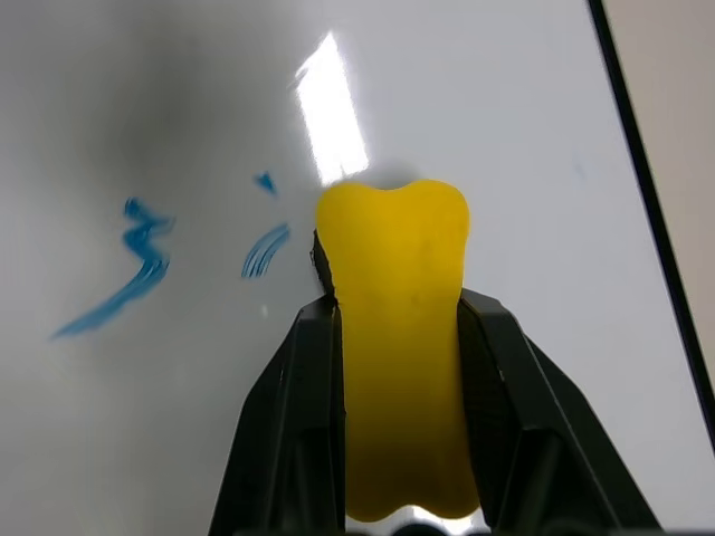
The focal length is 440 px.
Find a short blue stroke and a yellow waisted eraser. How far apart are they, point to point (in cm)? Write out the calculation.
Short blue stroke: at (152, 226), depth ≈ 11.2 cm
Yellow waisted eraser: at (393, 245), depth ≈ 8.9 cm
Difference in the image plane ≈ 6.0 cm
Depth difference = 11.2 − 8.9 = 2.3 cm
Total distance = √(difference in the image plane² + depth difference²) = √(6.0² + 2.3²) = 6.4 cm
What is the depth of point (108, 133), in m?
0.11
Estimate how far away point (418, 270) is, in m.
0.09
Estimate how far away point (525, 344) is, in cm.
7.4
